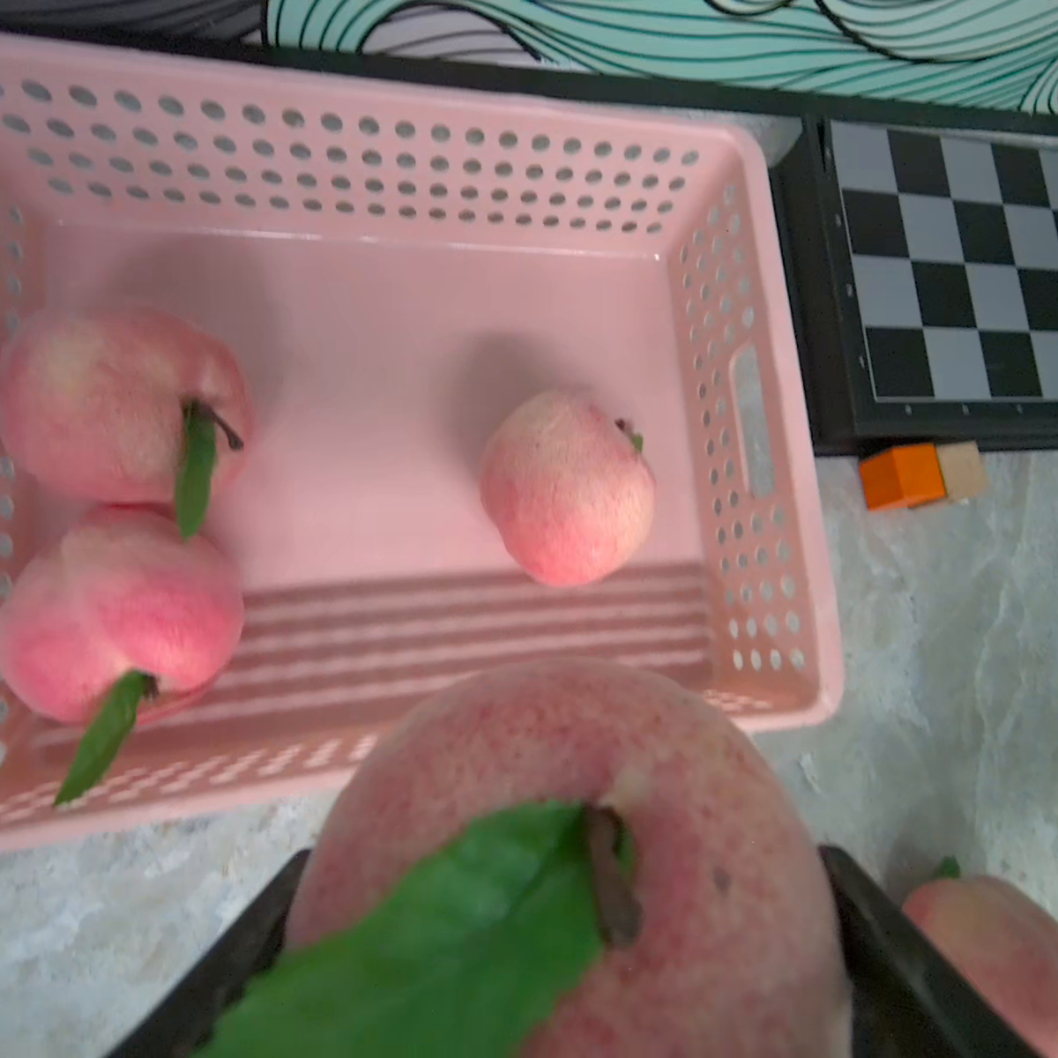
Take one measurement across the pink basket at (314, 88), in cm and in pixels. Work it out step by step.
Actual size: about 25.5 cm
Edge pixels: (209, 63), (325, 789)
Apparent size = sqrt((325 - 209)^2 + (789 - 63)^2) = 735 px
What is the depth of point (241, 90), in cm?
23.0
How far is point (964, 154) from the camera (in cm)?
36.8
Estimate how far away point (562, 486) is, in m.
0.246
